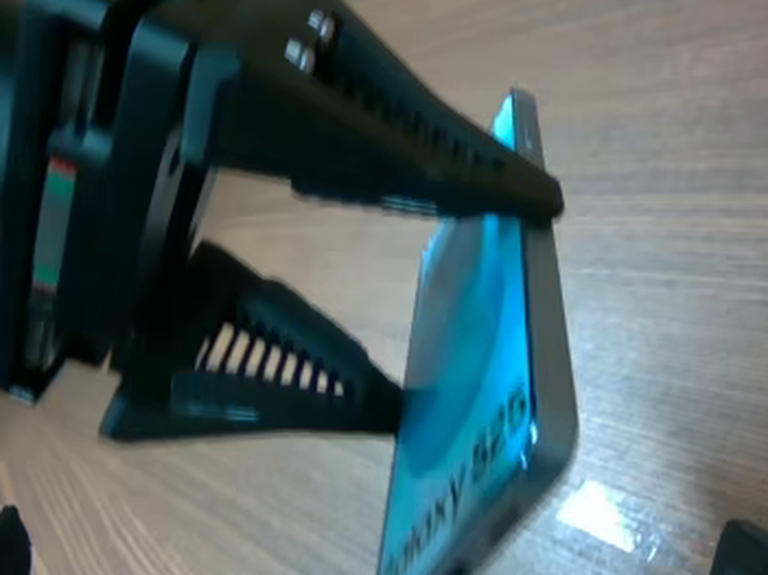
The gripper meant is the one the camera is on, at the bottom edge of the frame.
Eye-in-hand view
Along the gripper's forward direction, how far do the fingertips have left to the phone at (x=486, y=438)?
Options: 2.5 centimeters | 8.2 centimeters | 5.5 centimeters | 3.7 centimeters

2.5 centimeters

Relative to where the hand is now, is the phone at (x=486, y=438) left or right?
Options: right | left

right

